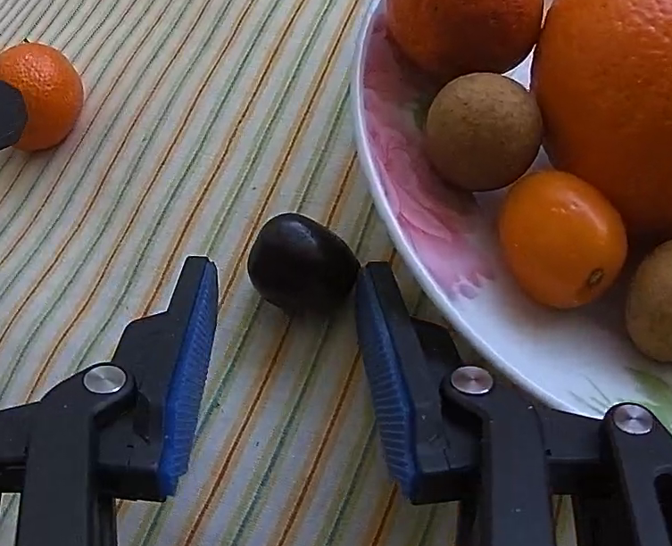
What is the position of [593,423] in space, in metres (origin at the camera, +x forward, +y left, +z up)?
(0.077, -0.040, -0.025)

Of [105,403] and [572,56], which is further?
[572,56]

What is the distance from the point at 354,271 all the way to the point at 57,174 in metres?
0.105

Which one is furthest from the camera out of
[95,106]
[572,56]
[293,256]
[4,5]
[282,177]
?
[4,5]

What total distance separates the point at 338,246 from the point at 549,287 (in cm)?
4.8

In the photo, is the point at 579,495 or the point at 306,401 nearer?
the point at 579,495

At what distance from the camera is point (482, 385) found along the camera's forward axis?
0.081m

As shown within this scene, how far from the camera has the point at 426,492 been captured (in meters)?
0.072

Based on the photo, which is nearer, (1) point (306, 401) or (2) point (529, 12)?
(2) point (529, 12)

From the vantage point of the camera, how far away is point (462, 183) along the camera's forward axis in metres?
0.110

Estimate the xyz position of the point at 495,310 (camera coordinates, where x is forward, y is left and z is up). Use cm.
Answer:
(9.9, -2.9, -0.8)

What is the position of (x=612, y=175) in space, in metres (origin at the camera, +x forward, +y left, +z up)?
(0.096, -0.054, 0.016)

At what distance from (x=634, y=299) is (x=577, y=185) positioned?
2.5cm

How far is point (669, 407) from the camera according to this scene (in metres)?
0.088

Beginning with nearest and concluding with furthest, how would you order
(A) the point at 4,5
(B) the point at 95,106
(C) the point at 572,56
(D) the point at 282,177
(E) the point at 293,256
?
(C) the point at 572,56 → (E) the point at 293,256 → (D) the point at 282,177 → (B) the point at 95,106 → (A) the point at 4,5

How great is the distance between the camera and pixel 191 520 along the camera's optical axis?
11.3cm

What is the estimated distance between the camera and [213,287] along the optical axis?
0.381ft

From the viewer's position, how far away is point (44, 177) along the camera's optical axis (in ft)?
0.529

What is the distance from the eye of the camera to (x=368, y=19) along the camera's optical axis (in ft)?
0.410

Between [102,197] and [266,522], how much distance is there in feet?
0.343

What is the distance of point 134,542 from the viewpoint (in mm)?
111

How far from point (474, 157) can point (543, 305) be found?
0.033 m

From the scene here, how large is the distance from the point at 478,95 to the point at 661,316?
5.6 cm
